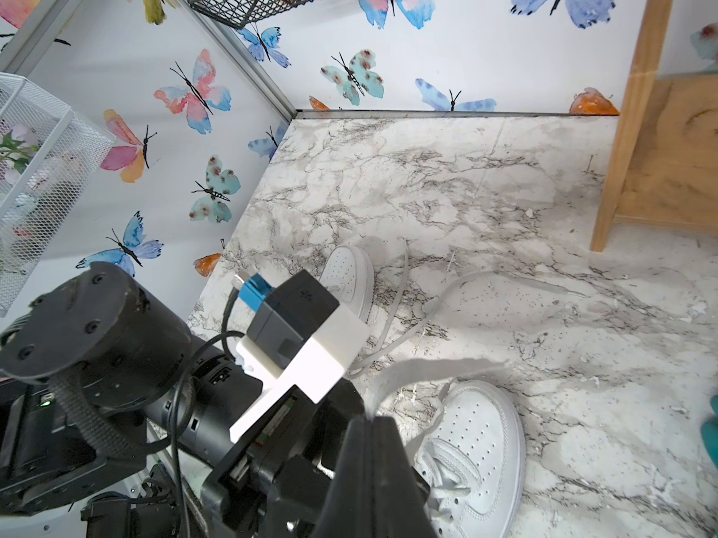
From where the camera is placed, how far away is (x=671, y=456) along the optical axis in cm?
25.7

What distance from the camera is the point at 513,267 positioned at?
37.5 cm

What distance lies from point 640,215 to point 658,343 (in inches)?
4.72

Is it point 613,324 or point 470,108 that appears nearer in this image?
point 613,324

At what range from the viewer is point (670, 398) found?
269mm

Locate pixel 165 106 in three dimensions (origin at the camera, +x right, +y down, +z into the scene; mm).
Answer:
(-388, -304, 608)

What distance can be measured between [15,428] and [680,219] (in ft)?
1.57

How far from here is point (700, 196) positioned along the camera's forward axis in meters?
0.25

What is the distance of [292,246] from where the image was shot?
0.59 meters

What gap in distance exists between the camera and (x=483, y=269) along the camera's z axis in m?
0.39

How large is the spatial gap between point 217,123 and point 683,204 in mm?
781

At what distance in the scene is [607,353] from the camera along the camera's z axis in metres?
0.30

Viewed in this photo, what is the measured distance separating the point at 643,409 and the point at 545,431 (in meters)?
0.09

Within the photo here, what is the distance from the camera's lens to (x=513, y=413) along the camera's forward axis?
29.3cm

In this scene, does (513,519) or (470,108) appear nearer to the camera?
(513,519)

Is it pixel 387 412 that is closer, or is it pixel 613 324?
pixel 613 324

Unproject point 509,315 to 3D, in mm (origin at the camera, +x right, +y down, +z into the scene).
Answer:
(180, 51, 358)
